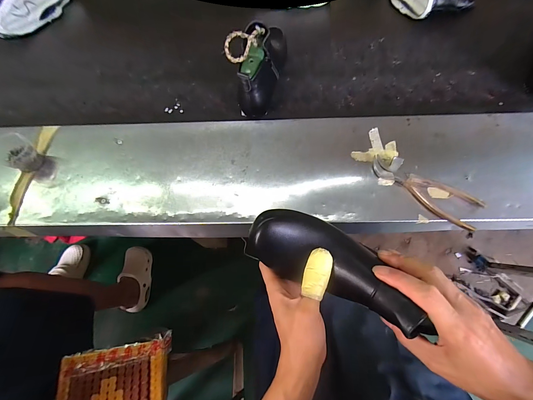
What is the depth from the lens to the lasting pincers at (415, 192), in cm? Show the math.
Edges: (375, 175), (475, 229)
Physical size parallel to the image plane ≈ 19.4 cm
Apparent size = √((475 − 375)² + (229 − 175)²) = 114 px
Focal length ≈ 250 px
Depth = focal length × physical size ÷ apparent size = 250 × 19.4 ÷ 114 = 42.5 cm
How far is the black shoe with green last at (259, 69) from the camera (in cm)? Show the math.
Edges: (269, 27), (252, 118)
Physical size parallel to the image plane ≈ 19.4 cm
Apparent size = √((269 − 252)² + (118 − 27)²) = 93 px
Depth = focal length × physical size ÷ apparent size = 250 × 19.4 ÷ 93 = 52.2 cm
